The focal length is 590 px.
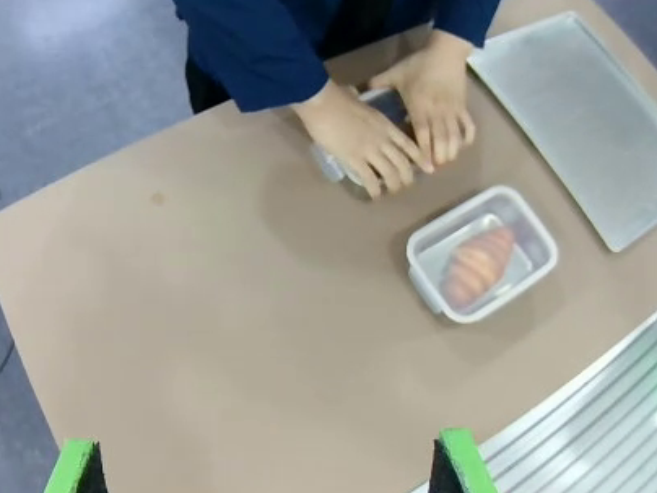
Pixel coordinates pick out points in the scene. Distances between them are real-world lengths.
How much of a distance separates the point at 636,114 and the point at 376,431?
726 millimetres

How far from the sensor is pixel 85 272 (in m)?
0.731

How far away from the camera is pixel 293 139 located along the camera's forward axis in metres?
0.845

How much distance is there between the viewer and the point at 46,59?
1.949 meters

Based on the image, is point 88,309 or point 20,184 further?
point 20,184

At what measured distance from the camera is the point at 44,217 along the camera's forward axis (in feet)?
2.492

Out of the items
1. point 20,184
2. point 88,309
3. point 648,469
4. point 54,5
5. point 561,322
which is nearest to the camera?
point 88,309

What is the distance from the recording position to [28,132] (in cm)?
182.3

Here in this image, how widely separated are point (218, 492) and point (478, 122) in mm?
654

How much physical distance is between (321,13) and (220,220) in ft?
1.125

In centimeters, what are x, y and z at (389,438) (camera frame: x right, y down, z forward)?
(7.8, 23.3, 69.5)

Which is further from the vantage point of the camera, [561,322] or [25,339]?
[561,322]

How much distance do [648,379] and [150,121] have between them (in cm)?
163.6

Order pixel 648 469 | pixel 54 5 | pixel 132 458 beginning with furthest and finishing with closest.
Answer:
pixel 54 5 → pixel 648 469 → pixel 132 458

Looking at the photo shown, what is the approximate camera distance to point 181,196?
2.585 feet

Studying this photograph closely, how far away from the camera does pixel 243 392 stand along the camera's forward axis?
2.288 ft

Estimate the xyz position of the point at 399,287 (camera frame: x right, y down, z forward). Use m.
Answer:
(0.094, 0.053, 0.772)

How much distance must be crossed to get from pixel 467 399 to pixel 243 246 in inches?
13.90

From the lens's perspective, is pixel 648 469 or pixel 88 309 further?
pixel 648 469

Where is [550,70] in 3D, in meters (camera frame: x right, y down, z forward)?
(0.392, -0.309, 0.959)

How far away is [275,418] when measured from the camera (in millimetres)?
689

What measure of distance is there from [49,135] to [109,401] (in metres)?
1.451

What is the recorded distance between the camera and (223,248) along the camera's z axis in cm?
76.5
